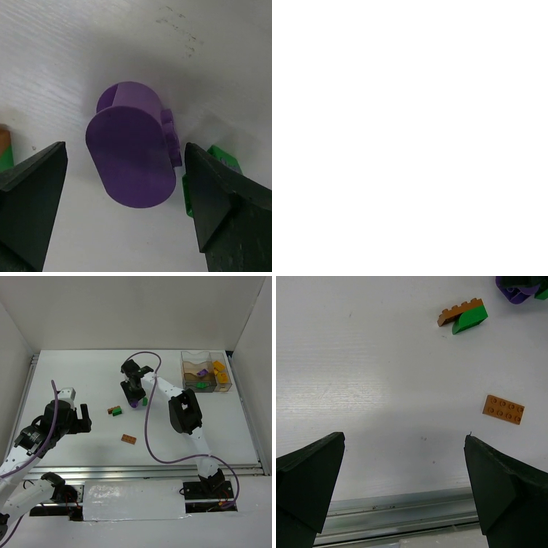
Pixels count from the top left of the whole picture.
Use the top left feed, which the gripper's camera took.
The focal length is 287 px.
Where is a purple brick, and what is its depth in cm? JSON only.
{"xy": [131, 145], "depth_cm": 13.4}
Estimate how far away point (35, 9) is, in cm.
14.1
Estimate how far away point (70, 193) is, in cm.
19.5
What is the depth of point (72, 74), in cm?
15.6
